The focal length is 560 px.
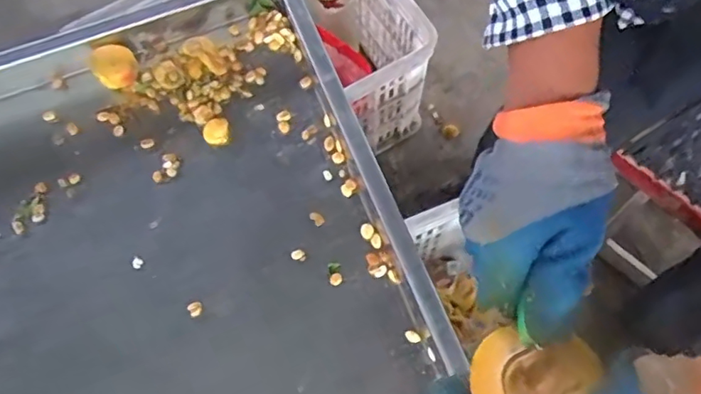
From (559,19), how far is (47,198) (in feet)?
1.841

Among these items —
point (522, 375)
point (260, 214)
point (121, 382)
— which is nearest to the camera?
point (522, 375)

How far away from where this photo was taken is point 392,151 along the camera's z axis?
1089 mm

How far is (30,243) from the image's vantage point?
60.5 cm

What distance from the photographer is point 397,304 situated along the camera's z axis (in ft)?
1.935

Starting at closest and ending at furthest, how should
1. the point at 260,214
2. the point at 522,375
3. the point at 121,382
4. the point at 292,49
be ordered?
the point at 522,375 → the point at 121,382 → the point at 260,214 → the point at 292,49

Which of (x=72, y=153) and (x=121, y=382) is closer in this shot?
(x=121, y=382)

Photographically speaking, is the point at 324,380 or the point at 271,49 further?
the point at 271,49

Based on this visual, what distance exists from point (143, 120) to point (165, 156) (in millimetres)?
58

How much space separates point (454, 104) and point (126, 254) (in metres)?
0.725

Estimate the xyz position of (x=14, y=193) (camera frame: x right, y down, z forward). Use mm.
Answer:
(-382, -4, 632)

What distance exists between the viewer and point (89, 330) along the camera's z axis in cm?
57.5

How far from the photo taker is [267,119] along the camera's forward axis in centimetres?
66.5

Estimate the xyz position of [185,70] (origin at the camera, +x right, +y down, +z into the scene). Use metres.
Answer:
(-0.201, -0.153, 0.675)

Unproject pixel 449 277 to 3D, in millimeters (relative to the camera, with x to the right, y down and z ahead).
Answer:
(163, 133, 916)

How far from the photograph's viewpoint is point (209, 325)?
1.891 feet

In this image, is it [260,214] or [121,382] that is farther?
[260,214]

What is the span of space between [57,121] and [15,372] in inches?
11.17

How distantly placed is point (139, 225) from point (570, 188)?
473 millimetres

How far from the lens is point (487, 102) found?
1110 millimetres

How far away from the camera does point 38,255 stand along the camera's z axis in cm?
60.2

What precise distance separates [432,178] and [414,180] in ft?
0.109

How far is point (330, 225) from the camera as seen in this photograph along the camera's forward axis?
0.617 metres
